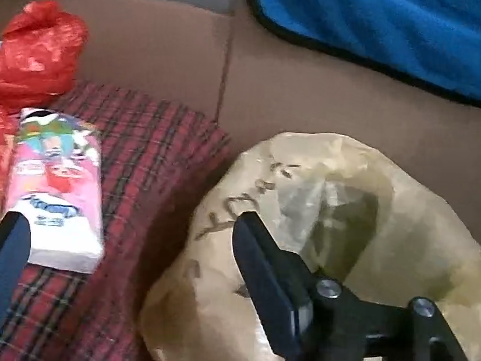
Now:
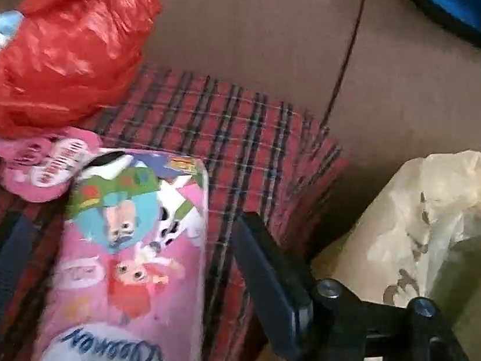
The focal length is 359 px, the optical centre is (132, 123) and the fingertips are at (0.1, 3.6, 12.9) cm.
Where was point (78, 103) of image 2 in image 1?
[35, 89]
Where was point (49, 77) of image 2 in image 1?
[17, 72]
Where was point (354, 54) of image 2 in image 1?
[231, 68]
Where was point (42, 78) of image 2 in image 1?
[12, 72]
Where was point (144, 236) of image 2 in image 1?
[66, 154]
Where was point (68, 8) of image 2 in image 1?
[30, 32]
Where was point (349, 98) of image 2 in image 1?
[230, 101]
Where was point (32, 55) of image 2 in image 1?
[7, 58]
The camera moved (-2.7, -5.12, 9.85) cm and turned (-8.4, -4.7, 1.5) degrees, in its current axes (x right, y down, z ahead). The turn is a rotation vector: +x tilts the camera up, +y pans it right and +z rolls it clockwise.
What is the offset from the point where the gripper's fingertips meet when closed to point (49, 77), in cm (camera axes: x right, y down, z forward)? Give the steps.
Same point in image 1: (17, 72)
Lens distortion: small
Corrected for the turn = (17, 72) rotated by (8.4, 4.7, -1.5) degrees = (44, 21)
Disparity in y = 21 - 77 = -56 px
Pixels from centre = 21 - 123 = -102 px
Depth = (focal length * move down - pixels from centre * move ahead) / disparity = (359 * (-5.12) - (-102) * 9.85) / (-56) = (-1838.08 - (-1004.7)) / (-56) = -833.38 / (-56) = 14.9 cm
Right of the camera = (x - centre x) * depth / focal length = (49 - 132) * 14.9 / 359 = -3.4 cm
Down from the camera = (y - centre y) * depth / focal length = (77 - 123) * 14.9 / 359 = -1.9 cm
Offset = (right, down, depth) - fingertips = (-3.4, -1.9, 14.9) - (0.1, 3.6, 12.9) = (-3.5, -5.5, 2.0) cm
Between the fingers? no
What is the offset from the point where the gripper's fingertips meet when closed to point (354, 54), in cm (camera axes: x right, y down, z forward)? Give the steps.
Same point in image 1: (231, 68)
Lens distortion: too large to triangulate
Depth by eye ~ 18.3 cm
Right of the camera ~ 13.4 cm
Down from the camera ~ -4.1 cm
Offset = (right, down, depth) - fingertips = (13.4, -4.1, 18.3) - (0.1, 3.6, 12.9) = (13.3, -7.7, 5.4) cm
Between the fingers? no
